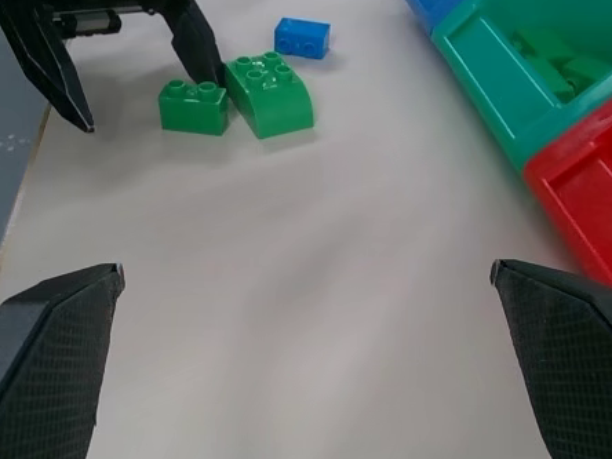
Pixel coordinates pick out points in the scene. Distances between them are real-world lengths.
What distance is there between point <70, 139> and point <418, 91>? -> 18.6 cm.
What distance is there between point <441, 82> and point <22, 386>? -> 29.6 cm.
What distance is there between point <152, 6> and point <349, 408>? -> 25.0 cm.
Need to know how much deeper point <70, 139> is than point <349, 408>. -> 8.9 cm.
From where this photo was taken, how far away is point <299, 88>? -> 27.4 cm.
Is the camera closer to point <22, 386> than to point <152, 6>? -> Yes.
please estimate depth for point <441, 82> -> 31.7 cm.
